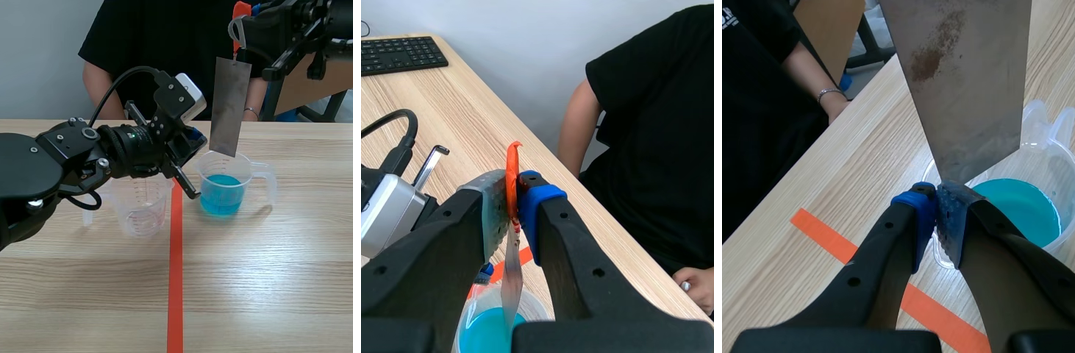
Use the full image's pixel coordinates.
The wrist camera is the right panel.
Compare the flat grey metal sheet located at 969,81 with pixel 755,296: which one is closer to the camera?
The closer one is the flat grey metal sheet located at 969,81.

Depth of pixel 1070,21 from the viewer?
Estimated at 0.357 m.

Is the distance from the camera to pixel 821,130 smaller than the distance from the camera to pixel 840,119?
no

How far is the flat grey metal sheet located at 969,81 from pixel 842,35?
Around 1.262 m, point to point.

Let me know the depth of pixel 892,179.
I'd say 0.313 m.

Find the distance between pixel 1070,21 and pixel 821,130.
0.467 m

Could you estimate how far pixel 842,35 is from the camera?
Pixel 842,35 sits about 1.202 m away.

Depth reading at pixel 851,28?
1.255 m, roughly.

